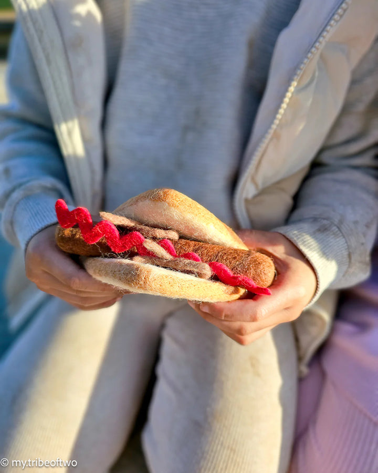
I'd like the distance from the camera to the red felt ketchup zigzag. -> About 30.4 cm
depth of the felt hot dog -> About 31.0 cm
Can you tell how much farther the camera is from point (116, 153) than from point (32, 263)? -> About 7.8 cm
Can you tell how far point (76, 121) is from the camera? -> About 44.3 cm
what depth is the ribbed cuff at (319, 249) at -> About 38.2 cm
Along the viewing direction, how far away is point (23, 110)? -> About 49.1 cm
